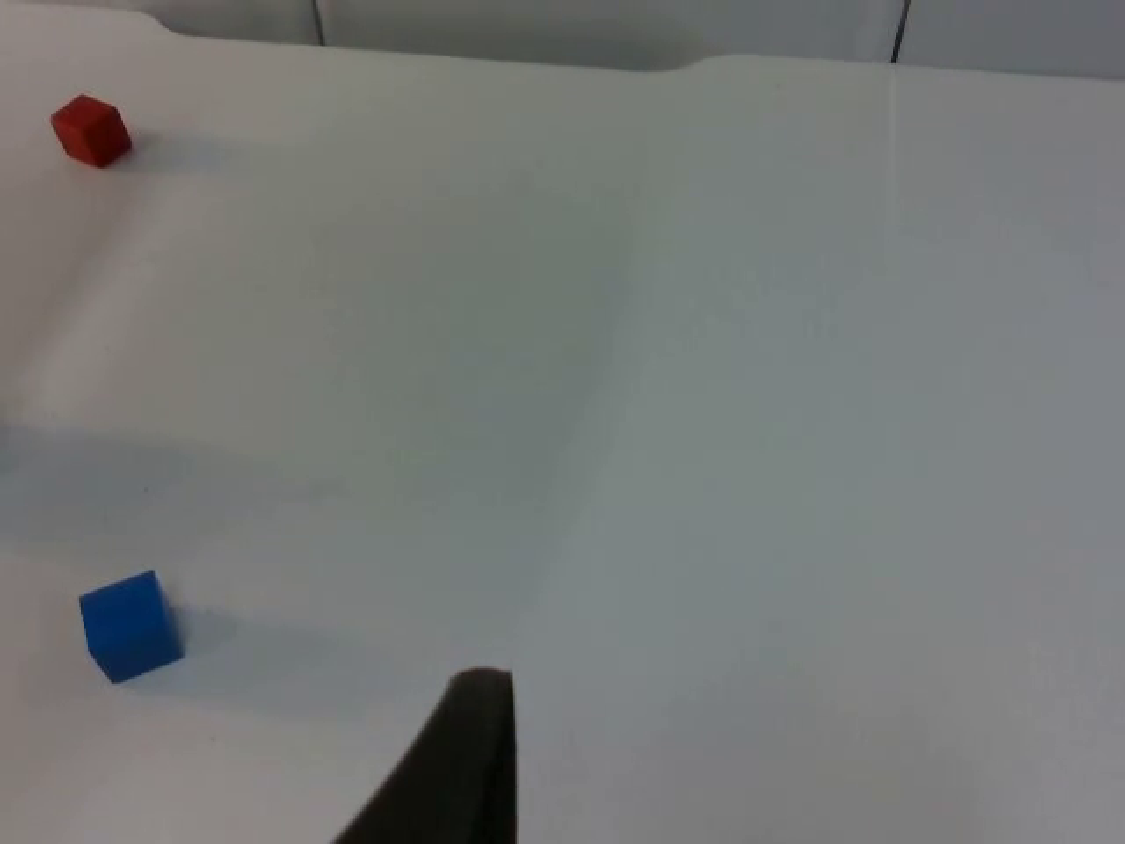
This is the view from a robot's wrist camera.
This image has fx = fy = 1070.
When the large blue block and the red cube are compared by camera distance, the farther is the red cube.
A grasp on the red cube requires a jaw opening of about 4 cm.
